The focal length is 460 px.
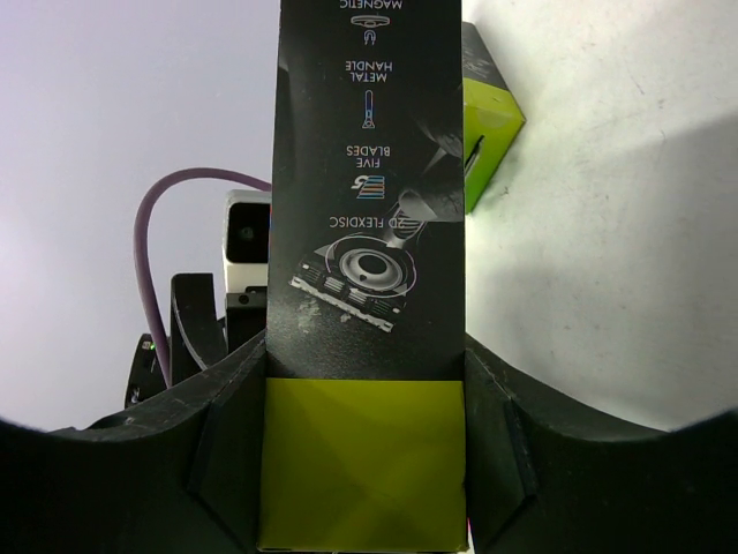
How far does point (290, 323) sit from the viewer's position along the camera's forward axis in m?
0.121

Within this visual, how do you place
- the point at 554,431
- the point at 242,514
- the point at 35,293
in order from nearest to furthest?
the point at 554,431
the point at 242,514
the point at 35,293

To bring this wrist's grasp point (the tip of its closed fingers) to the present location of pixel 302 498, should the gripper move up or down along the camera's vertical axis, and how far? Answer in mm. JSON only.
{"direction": "down", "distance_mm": 37}

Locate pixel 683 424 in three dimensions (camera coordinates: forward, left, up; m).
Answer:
(0.199, -0.140, -0.066)

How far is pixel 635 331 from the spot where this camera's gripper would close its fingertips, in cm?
16.1

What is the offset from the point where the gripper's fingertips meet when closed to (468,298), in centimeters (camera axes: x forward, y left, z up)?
(24.8, -9.2, -0.1)

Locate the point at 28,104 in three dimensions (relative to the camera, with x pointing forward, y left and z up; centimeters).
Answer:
(63.7, 48.0, 24.3)

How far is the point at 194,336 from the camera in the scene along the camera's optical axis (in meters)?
0.223

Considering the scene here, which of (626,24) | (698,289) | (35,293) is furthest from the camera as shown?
(35,293)

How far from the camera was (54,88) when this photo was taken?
2.118 ft

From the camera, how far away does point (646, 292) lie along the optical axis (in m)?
0.227

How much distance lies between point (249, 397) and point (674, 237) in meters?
0.212

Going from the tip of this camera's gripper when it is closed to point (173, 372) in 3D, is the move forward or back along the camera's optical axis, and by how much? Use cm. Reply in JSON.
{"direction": "forward", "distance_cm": 8.5}

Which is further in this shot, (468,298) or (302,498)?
(468,298)

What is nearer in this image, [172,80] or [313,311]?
[313,311]

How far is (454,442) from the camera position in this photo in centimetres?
11.4

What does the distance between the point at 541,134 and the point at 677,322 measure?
175 mm

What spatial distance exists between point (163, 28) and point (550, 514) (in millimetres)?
816

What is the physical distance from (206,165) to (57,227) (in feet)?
0.760

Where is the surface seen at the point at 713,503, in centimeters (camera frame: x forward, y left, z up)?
(3.8, -2.9, -1.9)

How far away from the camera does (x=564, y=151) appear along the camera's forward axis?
302 millimetres

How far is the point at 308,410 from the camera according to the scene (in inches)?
4.57

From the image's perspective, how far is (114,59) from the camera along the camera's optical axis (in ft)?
2.186

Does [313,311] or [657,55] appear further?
[657,55]

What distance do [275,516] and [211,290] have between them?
0.516ft

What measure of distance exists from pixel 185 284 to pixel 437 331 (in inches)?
6.77

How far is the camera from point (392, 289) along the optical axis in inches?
4.78
